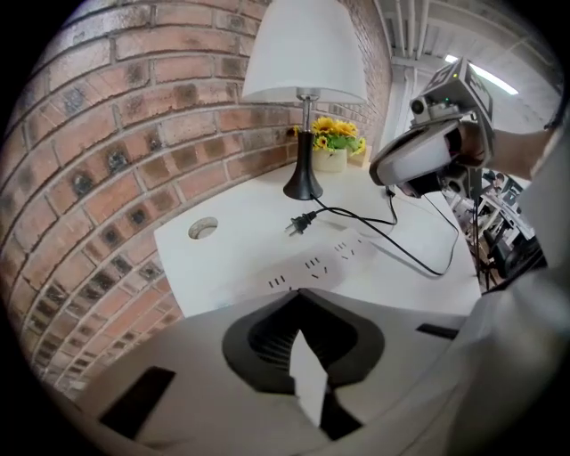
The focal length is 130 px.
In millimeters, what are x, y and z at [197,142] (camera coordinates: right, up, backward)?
(-199, 162, -214)

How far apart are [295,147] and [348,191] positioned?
10.86 inches

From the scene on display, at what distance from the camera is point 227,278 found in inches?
6.03

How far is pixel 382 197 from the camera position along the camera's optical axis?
1.029 ft

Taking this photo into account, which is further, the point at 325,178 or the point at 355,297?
the point at 325,178

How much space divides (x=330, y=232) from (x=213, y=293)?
19.2cm

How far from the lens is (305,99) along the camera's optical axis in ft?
0.64

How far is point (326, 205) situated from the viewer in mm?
279

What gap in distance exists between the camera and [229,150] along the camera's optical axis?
281mm

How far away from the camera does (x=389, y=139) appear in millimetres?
2391

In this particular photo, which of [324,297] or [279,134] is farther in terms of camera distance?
[279,134]

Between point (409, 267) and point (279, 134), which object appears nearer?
point (409, 267)

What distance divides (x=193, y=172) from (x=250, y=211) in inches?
6.08

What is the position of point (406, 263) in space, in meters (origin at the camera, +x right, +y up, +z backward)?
(0.173, -0.064, -0.168)

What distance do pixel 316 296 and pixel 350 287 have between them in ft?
0.25

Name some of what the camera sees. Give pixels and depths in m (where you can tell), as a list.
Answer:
- black lamp plug (301,224): 0.201 m
- power strip (325,261)

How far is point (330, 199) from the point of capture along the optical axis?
0.30 m

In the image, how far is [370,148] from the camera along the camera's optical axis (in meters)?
0.51
